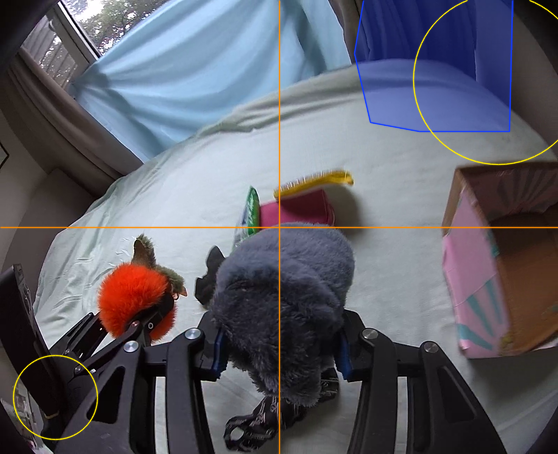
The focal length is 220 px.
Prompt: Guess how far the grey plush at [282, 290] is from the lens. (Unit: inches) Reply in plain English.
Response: It's 3.2 inches away.

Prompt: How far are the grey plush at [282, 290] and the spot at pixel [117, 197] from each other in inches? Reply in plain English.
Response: About 40.1 inches, straight-line.

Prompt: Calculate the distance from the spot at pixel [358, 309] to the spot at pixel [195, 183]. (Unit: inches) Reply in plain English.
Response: Close to 17.7 inches.

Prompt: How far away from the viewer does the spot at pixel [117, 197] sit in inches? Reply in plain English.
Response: It's roughly 29.8 inches from the lens.

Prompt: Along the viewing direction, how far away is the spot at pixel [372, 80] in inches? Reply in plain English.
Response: The spot at pixel [372, 80] sits about 15.6 inches away.

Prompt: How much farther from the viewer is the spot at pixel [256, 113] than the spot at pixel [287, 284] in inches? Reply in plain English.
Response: The gap is 16.6 inches.

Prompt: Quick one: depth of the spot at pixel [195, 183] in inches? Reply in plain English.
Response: I'd say 19.0 inches.

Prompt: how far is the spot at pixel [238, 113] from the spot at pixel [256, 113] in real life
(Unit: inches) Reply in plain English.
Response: It's about 2.5 inches.

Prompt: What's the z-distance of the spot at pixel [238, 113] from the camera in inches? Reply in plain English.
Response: 20.8 inches, roughly.

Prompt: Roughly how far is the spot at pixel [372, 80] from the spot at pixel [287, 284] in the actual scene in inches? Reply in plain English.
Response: approx 22.4 inches

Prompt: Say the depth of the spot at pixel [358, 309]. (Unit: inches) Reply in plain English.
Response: Roughly 8.3 inches from the viewpoint.

